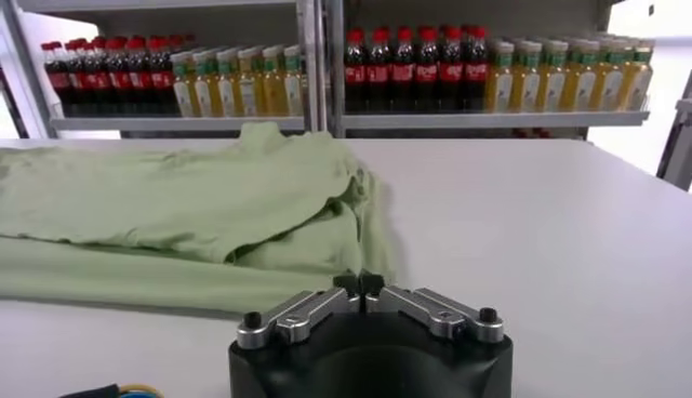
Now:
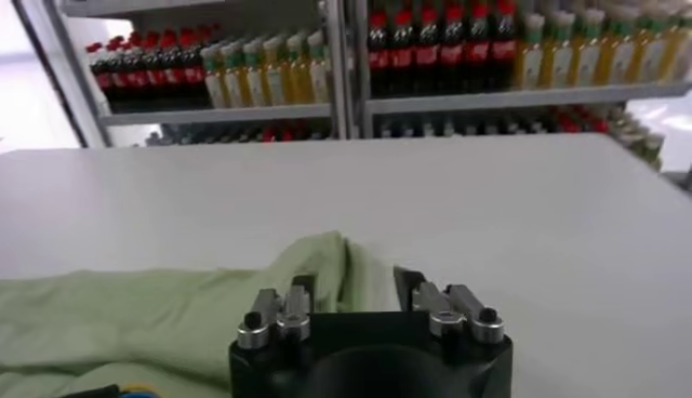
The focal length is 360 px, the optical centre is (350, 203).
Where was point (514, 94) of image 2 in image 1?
[485, 116]
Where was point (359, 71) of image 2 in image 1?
[334, 88]
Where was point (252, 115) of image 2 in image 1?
[222, 125]
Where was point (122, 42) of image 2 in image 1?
[84, 43]
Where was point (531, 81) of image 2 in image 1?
[502, 103]
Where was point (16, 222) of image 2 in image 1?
out of view
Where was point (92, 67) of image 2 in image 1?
[47, 66]
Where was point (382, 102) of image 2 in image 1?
[357, 117]
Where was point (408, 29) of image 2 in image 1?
[384, 48]
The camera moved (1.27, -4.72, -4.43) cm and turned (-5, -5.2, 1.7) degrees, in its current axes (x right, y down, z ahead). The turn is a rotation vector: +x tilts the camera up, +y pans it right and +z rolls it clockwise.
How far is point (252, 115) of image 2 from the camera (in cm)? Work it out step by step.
Same point in image 1: (222, 125)
Lens distortion: small
With the camera's turn undone = (222, 125) rotated by (5, 5.2, -1.7) degrees = (253, 97)
Shift in y = 97 − 115 = -18 px
Pixels from centre = 97 − 203 = -106 px
Depth = (focal length × move down − pixels from centre × move ahead) / shift = (360 × (-4.72) − (-106) × (-4.43)) / (-18) = (-1699.2 − 469.58) / (-18) = -2168.78 / (-18) = 120.5 cm
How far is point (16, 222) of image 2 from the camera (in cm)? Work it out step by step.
Same point in image 1: out of view, so can't triangulate
Depth ≈ 50.0 cm
